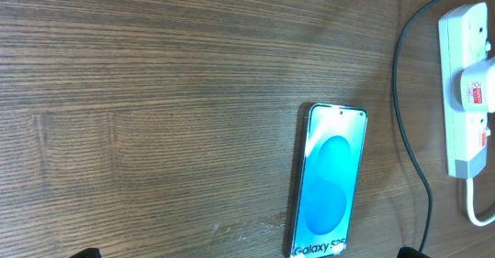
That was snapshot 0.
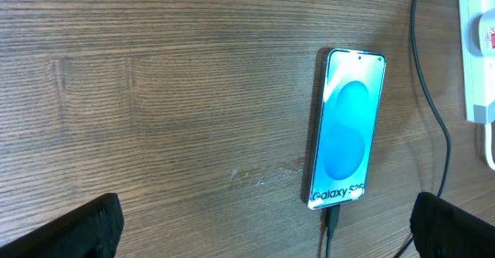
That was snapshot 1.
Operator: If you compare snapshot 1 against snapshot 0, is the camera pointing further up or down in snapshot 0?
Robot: Up
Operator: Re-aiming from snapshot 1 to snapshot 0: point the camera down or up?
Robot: Up
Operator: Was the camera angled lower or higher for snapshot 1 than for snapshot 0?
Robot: Lower
